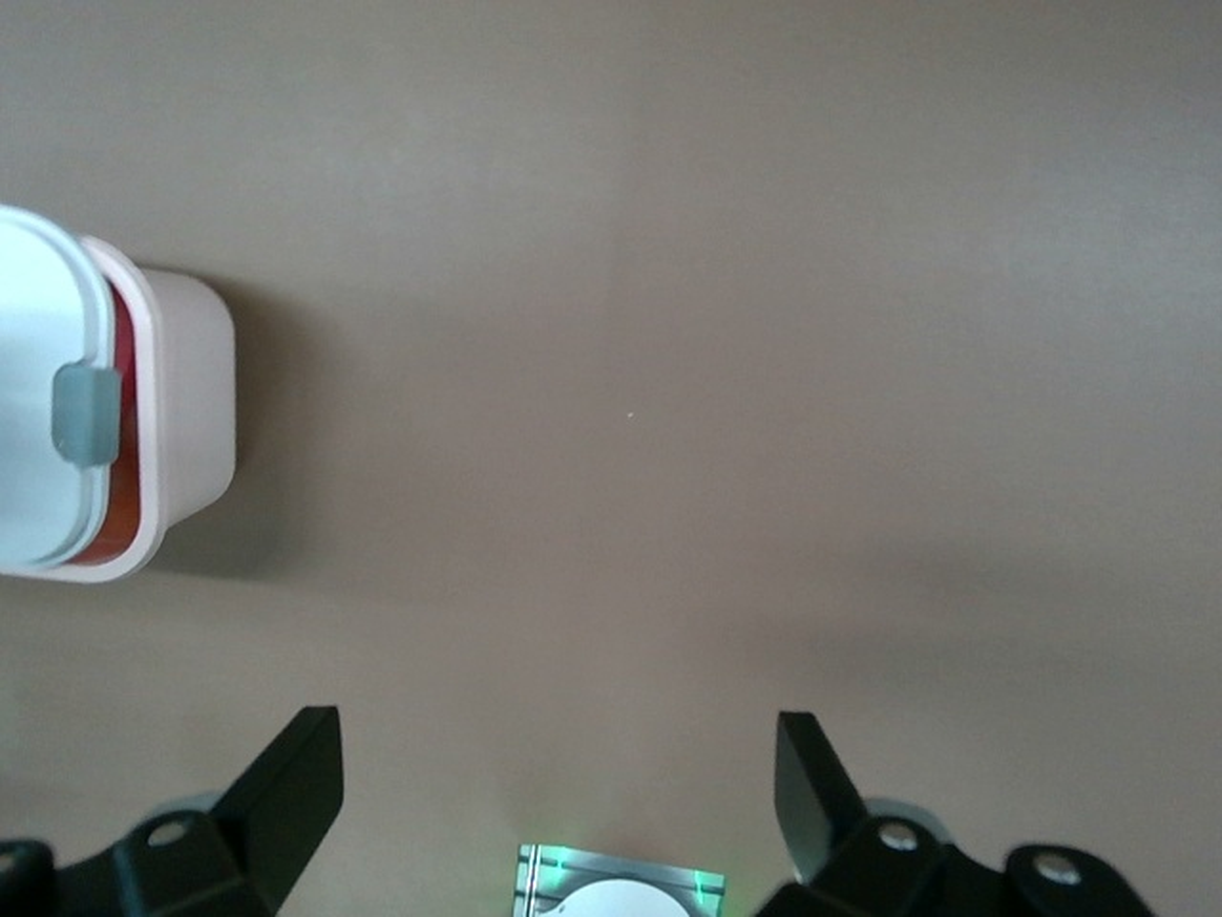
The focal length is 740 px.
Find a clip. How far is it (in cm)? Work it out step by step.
Position in the image: (81, 417)
Opposite edges: (84, 467), (87, 364)
Size in pixels = √((87 − 84)² + (467 − 364)²) = 103 px
True size ≈ 6.6 cm
Depth = focal length × true size / size in pixels = 740 × 6.6 / 103 = 47.4 cm
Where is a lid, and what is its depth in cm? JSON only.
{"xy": [29, 383], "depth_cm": 46.8}
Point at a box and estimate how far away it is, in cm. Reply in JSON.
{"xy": [182, 421], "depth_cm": 52.6}
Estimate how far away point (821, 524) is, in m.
0.610
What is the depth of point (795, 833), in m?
0.129
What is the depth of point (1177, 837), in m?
0.638
